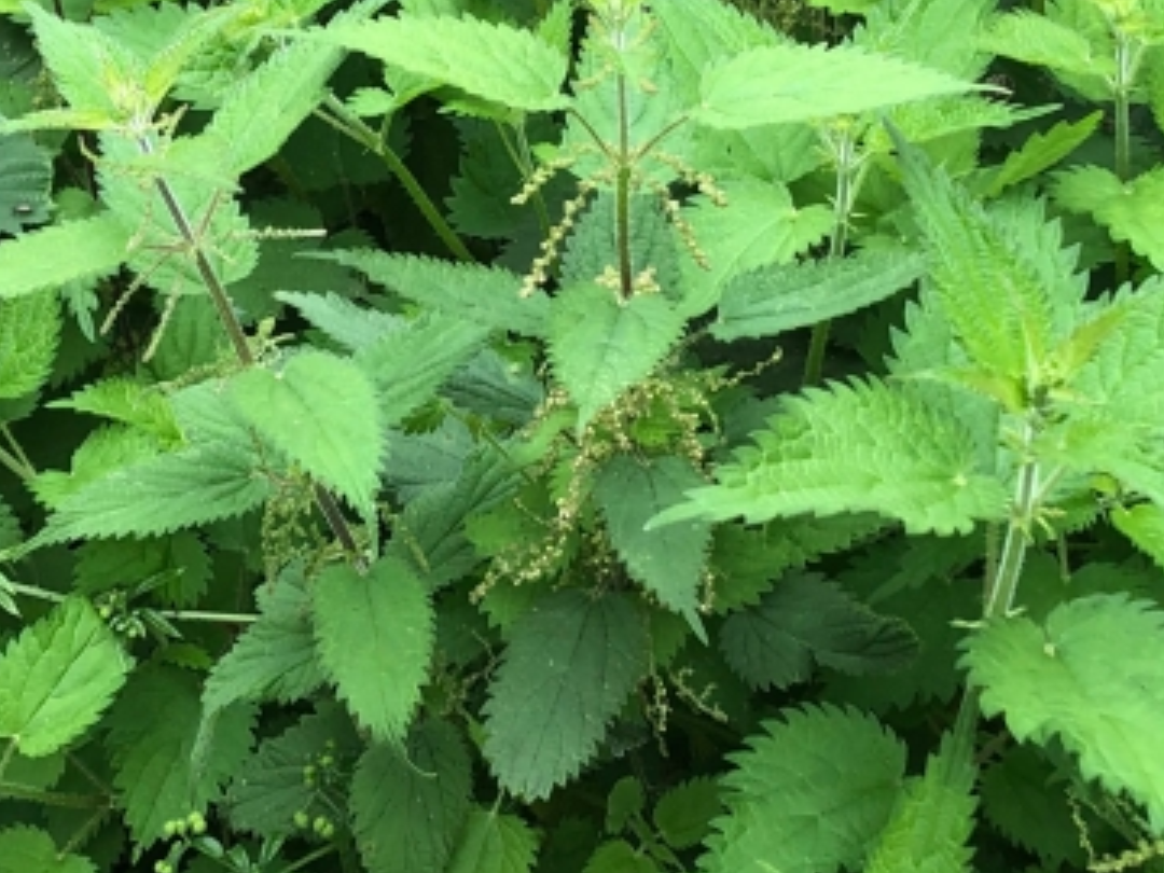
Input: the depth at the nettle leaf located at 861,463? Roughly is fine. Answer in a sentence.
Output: The distance between the lens and the nettle leaf located at 861,463 is 54 centimeters.
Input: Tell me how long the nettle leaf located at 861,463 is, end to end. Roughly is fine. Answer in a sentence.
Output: Physically, the nettle leaf located at 861,463 is about 9 centimeters in length.
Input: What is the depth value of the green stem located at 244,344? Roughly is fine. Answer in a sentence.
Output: From the look of it, the green stem located at 244,344 is 60 centimeters from the camera.
